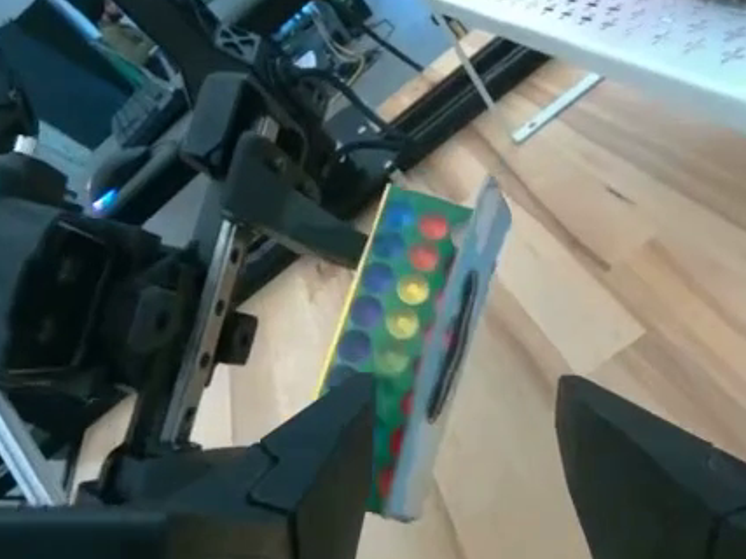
1. In the wrist cam, what up/down offset separates the end effector's pointing axis from the white perforated rack located at x=736, y=60 (millimeters)? Say it as you would aloud.
sixty-three millimetres up
2. Forward distance along the gripper's axis, fingertips to the white perforated rack located at x=736, y=60 (millimeters)? Say it as you would aloud.
seventy-nine millimetres
3. how much to nudge the hand left or right for the white perforated rack located at x=736, y=60
(in millimeters) Say it as you would aloud.
seventy-nine millimetres right
